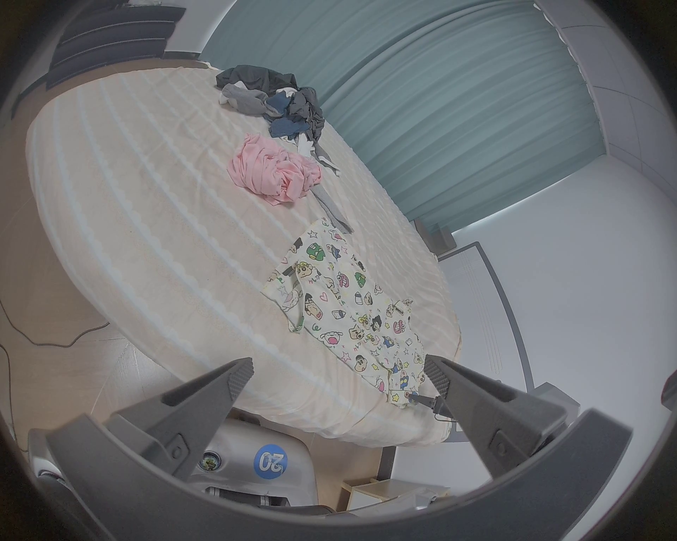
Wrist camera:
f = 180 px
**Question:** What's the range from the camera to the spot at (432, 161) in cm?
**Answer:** 130.8 cm

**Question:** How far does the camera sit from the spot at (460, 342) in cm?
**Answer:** 89.9 cm

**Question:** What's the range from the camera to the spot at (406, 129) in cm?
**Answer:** 118.8 cm

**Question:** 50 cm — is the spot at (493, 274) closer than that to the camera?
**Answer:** no

